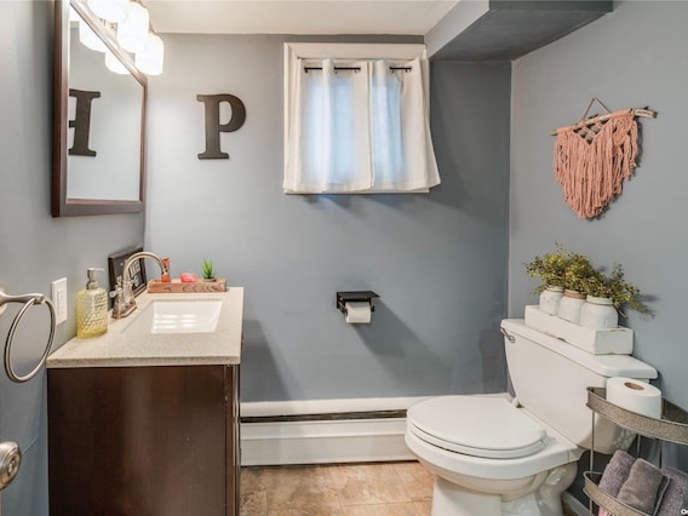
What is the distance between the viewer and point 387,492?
2.16 m

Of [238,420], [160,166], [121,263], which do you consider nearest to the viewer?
[238,420]

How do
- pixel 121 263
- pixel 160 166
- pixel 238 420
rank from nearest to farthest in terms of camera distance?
pixel 238 420 → pixel 121 263 → pixel 160 166

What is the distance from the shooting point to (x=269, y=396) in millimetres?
2381

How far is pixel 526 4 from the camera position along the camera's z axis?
177cm

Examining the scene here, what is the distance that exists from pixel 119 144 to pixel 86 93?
0.38 m

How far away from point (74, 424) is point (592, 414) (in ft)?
4.97

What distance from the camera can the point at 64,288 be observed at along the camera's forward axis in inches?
51.2

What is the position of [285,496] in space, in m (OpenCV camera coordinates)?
(-0.26, 1.05, 2.11)

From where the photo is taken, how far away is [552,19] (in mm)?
1853

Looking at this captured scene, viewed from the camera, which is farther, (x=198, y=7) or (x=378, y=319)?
(x=378, y=319)

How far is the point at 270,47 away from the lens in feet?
7.50

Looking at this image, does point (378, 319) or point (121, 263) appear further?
point (378, 319)

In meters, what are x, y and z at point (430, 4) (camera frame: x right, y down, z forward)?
(0.36, -1.07, 2.02)

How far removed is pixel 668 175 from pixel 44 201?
179 centimetres

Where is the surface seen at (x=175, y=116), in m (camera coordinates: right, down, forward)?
(-0.80, -0.67, 2.25)

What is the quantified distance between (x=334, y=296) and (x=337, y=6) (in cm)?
131

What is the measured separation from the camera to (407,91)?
2337 mm

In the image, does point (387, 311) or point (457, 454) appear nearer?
point (457, 454)

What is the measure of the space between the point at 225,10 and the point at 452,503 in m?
2.17

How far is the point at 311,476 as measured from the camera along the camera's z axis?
2269 mm

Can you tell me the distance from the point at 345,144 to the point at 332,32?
54 centimetres

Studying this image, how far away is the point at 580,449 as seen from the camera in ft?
5.46
